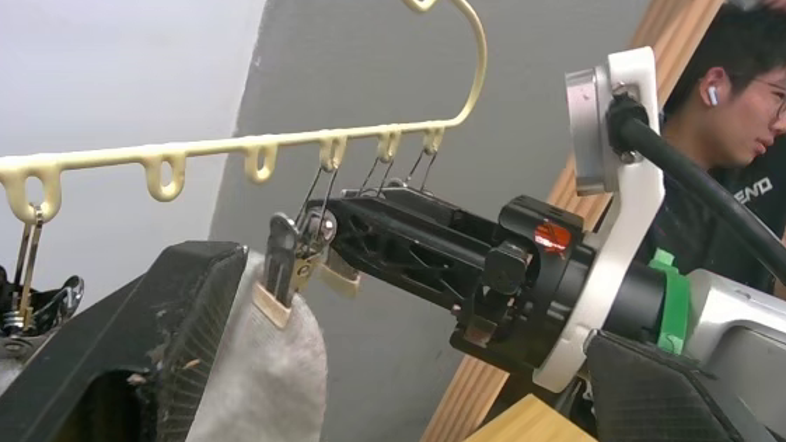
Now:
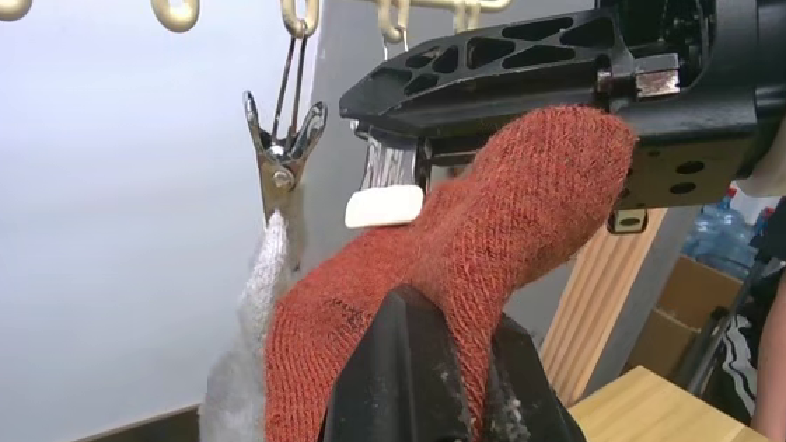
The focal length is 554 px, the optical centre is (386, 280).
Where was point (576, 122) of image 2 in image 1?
moved
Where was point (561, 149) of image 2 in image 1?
moved
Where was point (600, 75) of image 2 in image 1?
moved
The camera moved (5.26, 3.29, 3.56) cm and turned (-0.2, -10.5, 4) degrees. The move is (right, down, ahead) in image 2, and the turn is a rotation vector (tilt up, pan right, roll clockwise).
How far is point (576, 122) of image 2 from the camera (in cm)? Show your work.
In image 1: it moved, so can't triangulate
Estimated depth: about 8.1 cm
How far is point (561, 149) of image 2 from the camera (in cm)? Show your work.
In image 1: it moved, so can't triangulate
Estimated depth: about 7.8 cm
